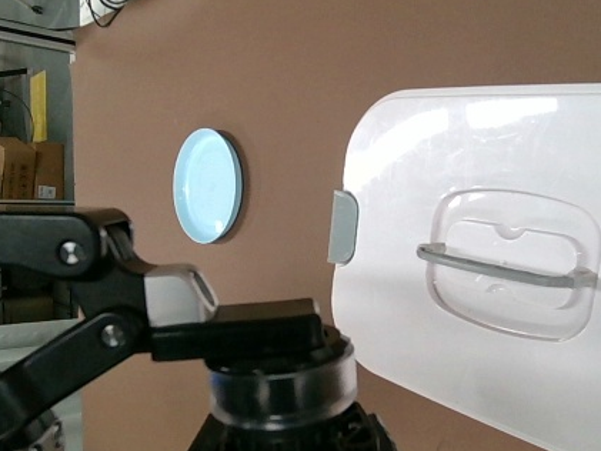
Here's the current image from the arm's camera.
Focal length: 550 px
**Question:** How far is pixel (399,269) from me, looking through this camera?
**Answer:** around 17.1 inches

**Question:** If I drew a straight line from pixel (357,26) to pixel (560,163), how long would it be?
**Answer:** around 15.6 inches

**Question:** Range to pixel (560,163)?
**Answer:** around 13.4 inches

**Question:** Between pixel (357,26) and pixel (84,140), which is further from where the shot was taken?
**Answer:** pixel (84,140)

